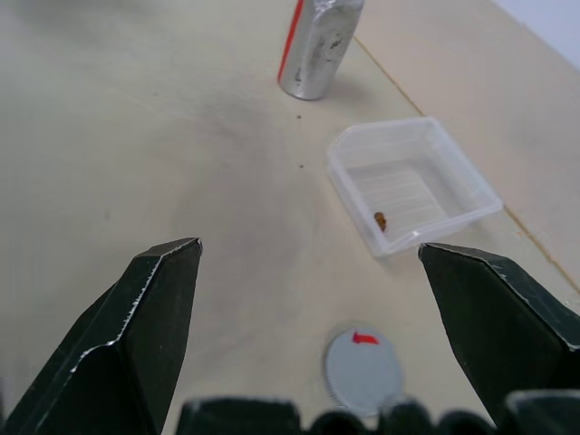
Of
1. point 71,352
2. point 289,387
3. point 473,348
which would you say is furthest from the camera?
point 289,387

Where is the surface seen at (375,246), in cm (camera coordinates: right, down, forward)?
(6.4, 2.0, 25.1)

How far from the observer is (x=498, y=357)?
2.78 inches

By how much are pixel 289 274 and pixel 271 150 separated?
0.108m

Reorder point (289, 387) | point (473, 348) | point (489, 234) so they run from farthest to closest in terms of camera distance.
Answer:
1. point (489, 234)
2. point (289, 387)
3. point (473, 348)

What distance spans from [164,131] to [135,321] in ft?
0.749

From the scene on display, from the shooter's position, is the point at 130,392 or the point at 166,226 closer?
the point at 130,392

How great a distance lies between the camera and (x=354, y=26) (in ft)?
0.934

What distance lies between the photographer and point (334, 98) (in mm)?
354

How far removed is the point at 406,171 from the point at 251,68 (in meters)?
0.175

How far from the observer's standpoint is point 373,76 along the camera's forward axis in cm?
39.8

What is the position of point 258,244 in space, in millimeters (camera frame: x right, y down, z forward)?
(-17, 18, 233)

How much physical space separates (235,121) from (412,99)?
213 millimetres

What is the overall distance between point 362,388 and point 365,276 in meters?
0.071

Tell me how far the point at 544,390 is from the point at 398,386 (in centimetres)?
15.8

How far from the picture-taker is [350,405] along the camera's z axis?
0.192m

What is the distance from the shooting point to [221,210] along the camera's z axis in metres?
0.241

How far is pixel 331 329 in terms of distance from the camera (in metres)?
0.212

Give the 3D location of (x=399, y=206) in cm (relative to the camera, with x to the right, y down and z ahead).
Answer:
(9.2, -0.9, 28.9)

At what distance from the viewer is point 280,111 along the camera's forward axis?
1.046ft

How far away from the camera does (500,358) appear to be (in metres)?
0.070

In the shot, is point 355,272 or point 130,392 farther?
point 355,272

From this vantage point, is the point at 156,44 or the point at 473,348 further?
the point at 156,44
